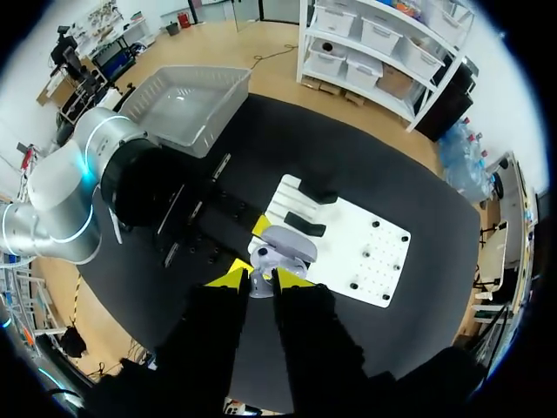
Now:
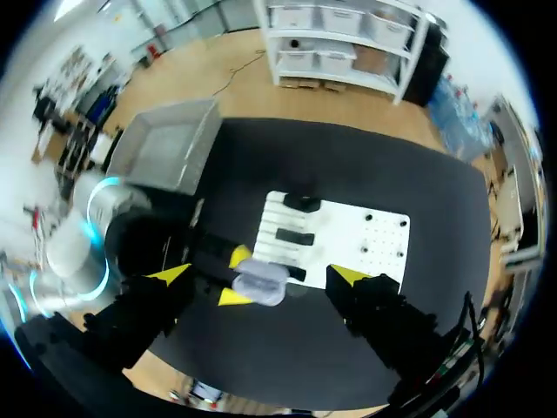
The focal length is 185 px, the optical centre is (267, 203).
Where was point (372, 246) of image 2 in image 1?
[373, 253]
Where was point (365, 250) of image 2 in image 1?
[367, 255]
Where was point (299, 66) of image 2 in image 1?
[326, 70]
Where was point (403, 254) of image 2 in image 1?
[399, 268]
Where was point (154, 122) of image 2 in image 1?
[176, 80]
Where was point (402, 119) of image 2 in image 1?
[412, 147]
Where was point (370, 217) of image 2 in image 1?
[376, 224]
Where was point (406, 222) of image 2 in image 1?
[407, 238]
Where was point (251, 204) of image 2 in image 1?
[264, 182]
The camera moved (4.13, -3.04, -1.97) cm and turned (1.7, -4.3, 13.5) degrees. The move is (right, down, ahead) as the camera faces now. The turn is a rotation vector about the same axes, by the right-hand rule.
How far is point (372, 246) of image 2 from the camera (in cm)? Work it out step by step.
In image 1: (373, 253)
Lens distortion: too large to triangulate
Estimated depth ≈ 29.0 cm
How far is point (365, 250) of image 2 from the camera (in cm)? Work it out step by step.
In image 1: (367, 255)
Lens distortion: too large to triangulate
Estimated depth ≈ 28.2 cm
